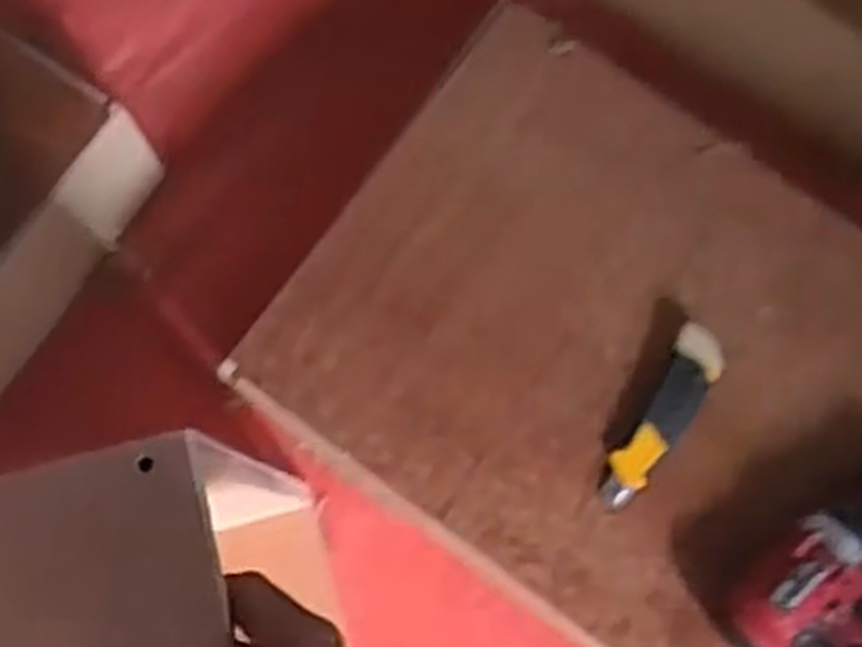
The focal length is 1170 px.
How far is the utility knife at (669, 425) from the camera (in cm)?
92.3
